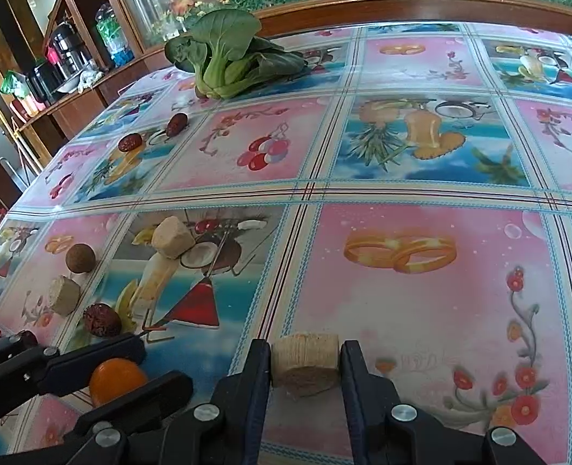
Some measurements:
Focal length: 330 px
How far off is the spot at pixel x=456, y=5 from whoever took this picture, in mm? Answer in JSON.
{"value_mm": 786}

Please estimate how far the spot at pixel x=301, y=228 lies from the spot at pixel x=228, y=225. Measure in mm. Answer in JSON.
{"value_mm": 46}

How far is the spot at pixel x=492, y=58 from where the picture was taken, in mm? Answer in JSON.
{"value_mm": 280}

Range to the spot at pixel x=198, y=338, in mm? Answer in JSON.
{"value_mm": 150}

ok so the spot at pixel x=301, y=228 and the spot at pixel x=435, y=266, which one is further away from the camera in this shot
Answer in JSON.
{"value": "spot at pixel x=301, y=228"}

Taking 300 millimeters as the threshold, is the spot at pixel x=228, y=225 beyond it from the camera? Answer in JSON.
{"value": false}

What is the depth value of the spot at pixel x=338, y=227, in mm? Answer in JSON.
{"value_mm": 172}

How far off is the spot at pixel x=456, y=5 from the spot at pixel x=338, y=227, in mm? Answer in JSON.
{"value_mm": 1091}

